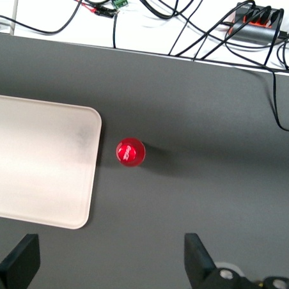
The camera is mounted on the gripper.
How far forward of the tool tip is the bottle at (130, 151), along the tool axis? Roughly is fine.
0.21m
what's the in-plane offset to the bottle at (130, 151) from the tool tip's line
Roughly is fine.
0.02m to the right, then 0.03m up
